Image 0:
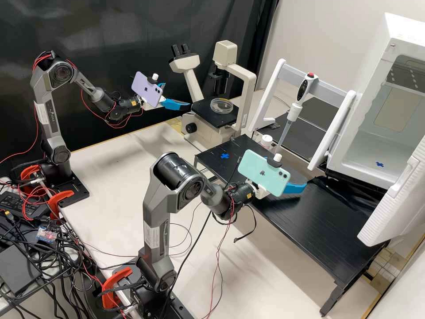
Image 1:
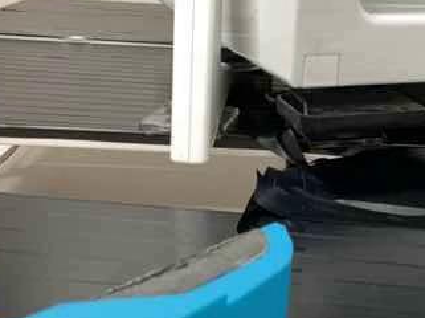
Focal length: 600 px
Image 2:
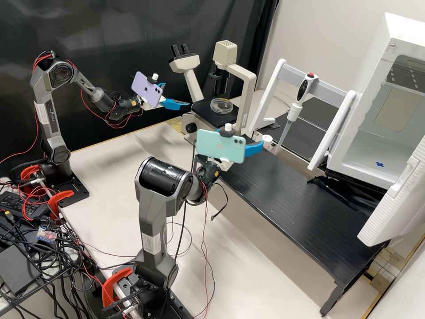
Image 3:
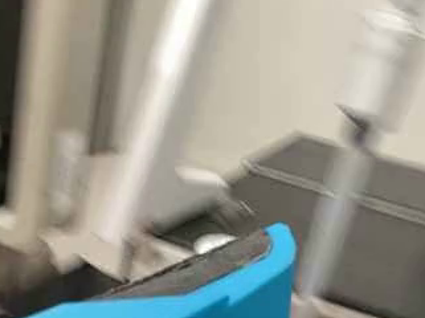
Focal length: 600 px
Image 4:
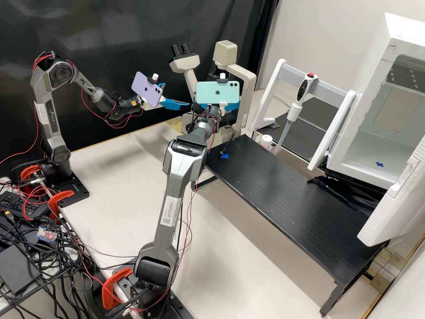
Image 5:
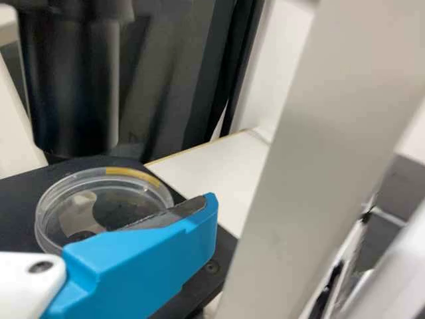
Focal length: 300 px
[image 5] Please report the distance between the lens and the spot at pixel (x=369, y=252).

Around 36 centimetres

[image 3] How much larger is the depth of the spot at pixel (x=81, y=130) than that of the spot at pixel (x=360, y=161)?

Around 6 centimetres

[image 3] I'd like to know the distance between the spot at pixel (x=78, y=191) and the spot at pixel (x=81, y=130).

Around 4 centimetres

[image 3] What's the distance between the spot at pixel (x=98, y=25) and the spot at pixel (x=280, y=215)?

Around 27 centimetres

